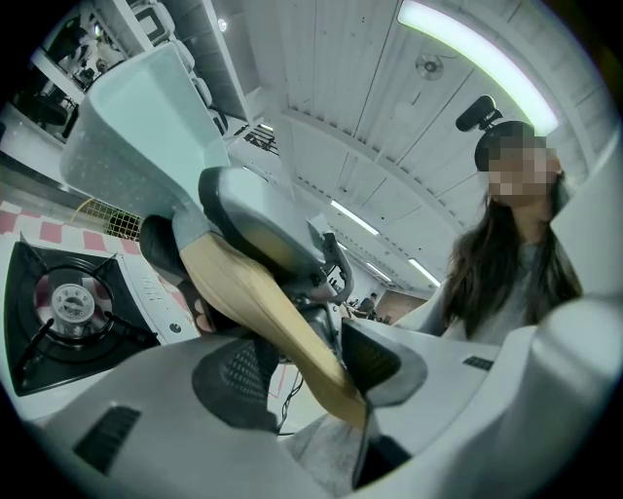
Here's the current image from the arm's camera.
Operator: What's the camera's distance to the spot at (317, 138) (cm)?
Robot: 223.6
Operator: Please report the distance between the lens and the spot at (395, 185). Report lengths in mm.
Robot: 2071
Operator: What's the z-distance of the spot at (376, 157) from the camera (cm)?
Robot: 161.9
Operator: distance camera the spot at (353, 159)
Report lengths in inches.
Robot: 85.9
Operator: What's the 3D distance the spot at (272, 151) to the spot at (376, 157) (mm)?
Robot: 3909
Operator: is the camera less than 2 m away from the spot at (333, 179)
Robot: nope
